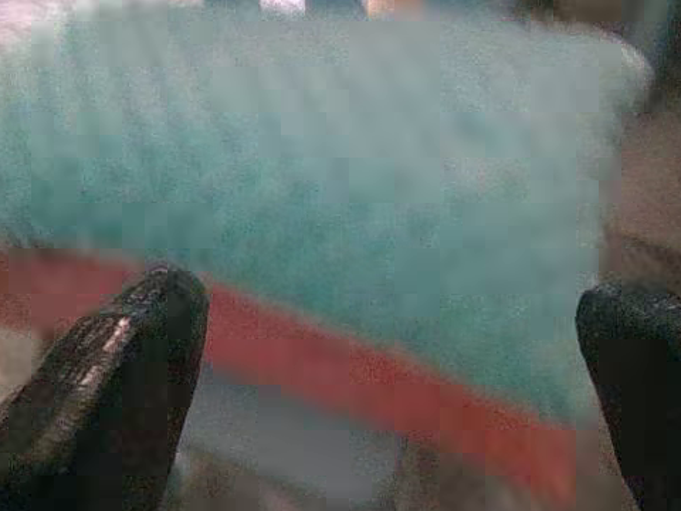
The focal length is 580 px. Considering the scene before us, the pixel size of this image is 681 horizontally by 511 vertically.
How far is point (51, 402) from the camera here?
0.06 meters

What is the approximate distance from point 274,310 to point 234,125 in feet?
0.30

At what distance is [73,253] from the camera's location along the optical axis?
306 mm

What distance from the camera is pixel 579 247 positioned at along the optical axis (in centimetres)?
23.1

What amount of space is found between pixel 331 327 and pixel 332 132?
9.0cm

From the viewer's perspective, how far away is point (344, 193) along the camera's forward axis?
0.822ft

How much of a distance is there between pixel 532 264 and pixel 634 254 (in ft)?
2.35

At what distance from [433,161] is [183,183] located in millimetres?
117

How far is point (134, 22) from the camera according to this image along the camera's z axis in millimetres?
397

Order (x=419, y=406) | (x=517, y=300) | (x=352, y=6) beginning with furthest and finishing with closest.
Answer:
(x=352, y=6), (x=419, y=406), (x=517, y=300)

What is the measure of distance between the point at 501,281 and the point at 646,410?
0.15 meters

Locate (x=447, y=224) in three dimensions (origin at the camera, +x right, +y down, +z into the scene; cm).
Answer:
(4.4, -1.3, 23.7)

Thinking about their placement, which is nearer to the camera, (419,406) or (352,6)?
(419,406)

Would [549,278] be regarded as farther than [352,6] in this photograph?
No

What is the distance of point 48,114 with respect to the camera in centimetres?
32.0

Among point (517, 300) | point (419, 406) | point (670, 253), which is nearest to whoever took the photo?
point (517, 300)

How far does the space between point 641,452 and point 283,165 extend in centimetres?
20.5

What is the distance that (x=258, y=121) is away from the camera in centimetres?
28.1

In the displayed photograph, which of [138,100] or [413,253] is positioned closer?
[413,253]

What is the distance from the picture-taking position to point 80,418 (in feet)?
0.20

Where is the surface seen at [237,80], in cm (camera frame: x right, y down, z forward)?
(-5.4, -9.3, 30.8)

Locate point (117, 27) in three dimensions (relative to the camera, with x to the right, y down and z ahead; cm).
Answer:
(-15.0, -15.3, 39.2)

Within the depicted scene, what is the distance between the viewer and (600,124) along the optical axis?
270 mm
